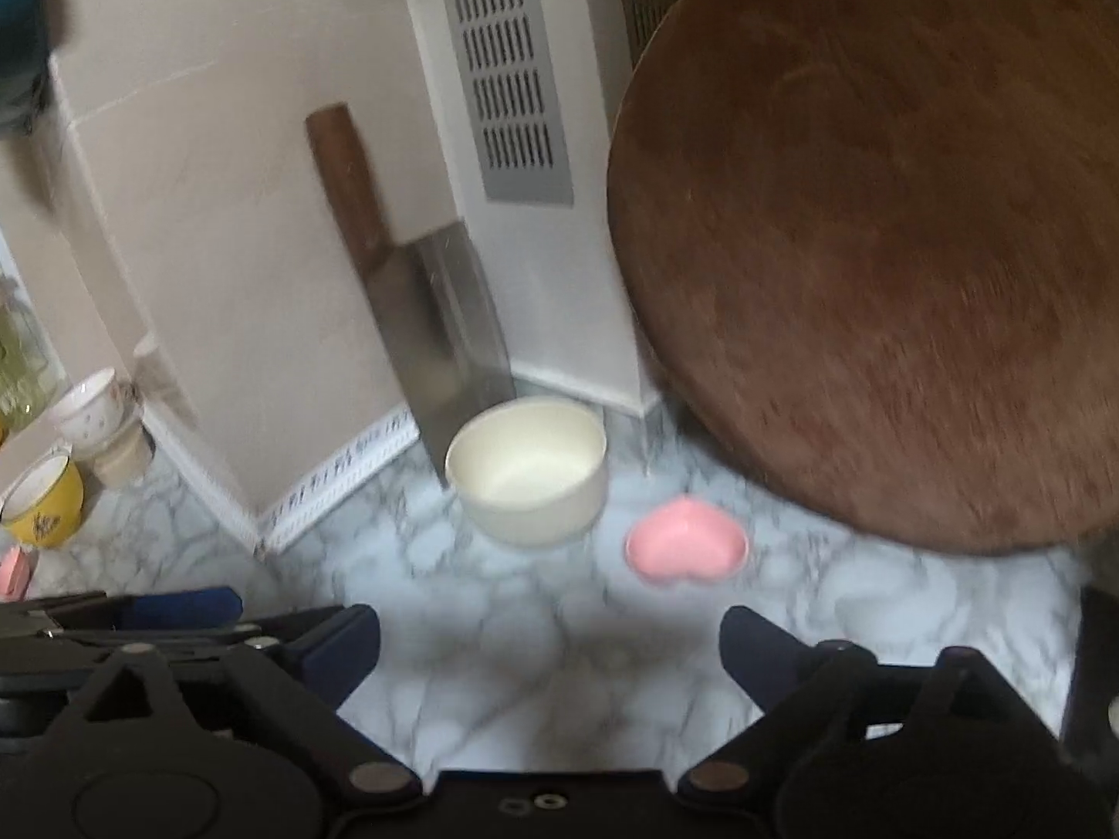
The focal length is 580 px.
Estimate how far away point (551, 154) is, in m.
0.321
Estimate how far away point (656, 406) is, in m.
0.413
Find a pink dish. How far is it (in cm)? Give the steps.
Pixel: (687, 539)
Edge pixels: (625, 540), (747, 538)
Span in pixels = √((747 − 625)² + (540 − 538)²) = 122 px
Real span ≈ 7.8 cm
Depth = focal length × real span ÷ span in pixels = 580 × 7.8 ÷ 122 = 37.1 cm
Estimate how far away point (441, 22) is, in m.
0.291
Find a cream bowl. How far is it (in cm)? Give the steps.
Pixel: (528, 465)
Edge pixels: (447, 476), (607, 469)
Span in pixels = √((607 − 447)² + (476 − 469)²) = 160 px
Real span ≈ 11.2 cm
Depth = focal length × real span ÷ span in pixels = 580 × 11.2 ÷ 160 = 40.6 cm
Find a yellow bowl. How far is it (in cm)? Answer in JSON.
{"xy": [61, 490], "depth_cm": 48.3}
